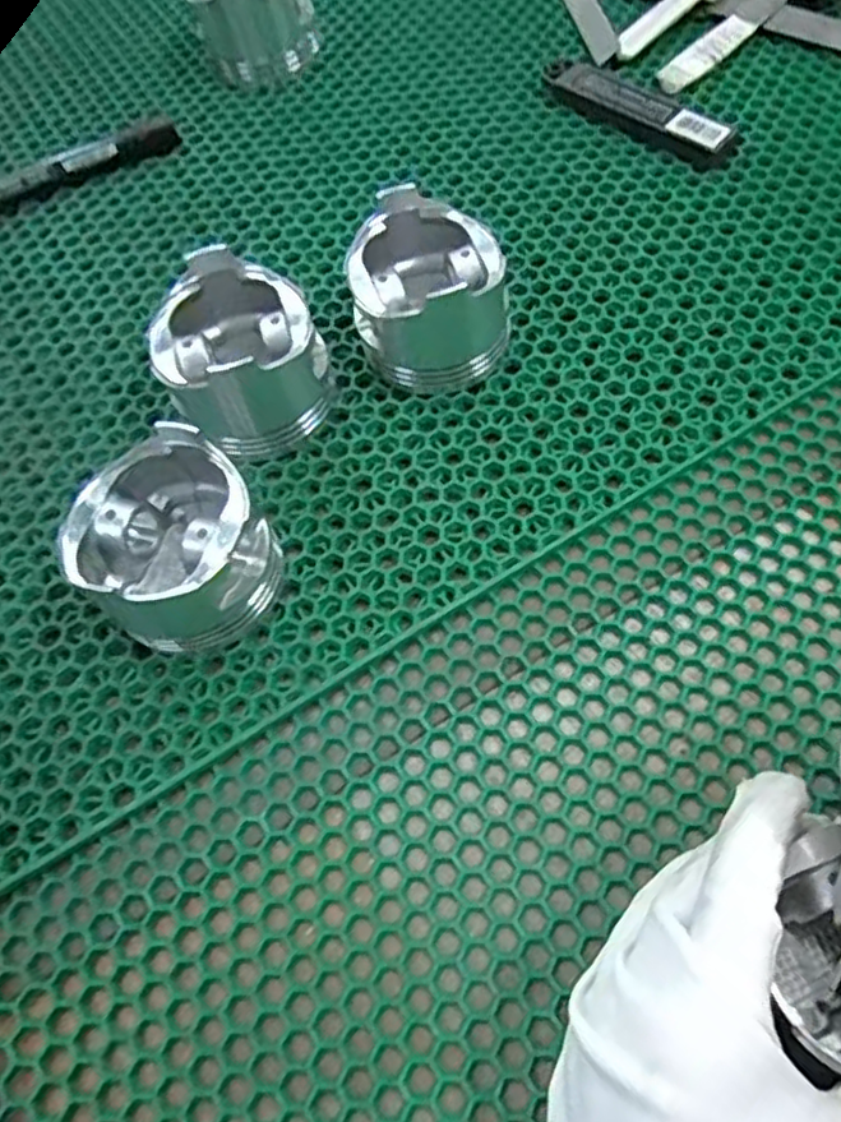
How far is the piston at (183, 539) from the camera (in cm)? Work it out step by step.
Edge pixels: (97, 472), (252, 626)
Actual size ≈ 8.8 cm
Size in the image = √((252 − 97)² + (626 − 472)²) = 218 px
Focal length ≈ 800 px
Depth = focal length × actual size ÷ size in the image = 800 × 8.8 ÷ 218 = 32.3 cm
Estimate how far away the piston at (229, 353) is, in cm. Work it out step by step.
Edge pixels: (158, 312), (331, 408)
Actual size ≈ 8.9 cm
Size in the image = √((331 − 158)² + (408 − 312)²) = 198 px
Depth = focal length × actual size ÷ size in the image = 800 × 8.9 ÷ 198 = 36.0 cm
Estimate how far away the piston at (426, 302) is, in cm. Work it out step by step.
Edge pixels: (413, 185), (415, 394)
Actual size ≈ 9.9 cm
Size in the image = √((415 − 413)² + (394 − 185)²) = 209 px
Depth = focal length × actual size ÷ size in the image = 800 × 9.9 ÷ 209 = 37.9 cm
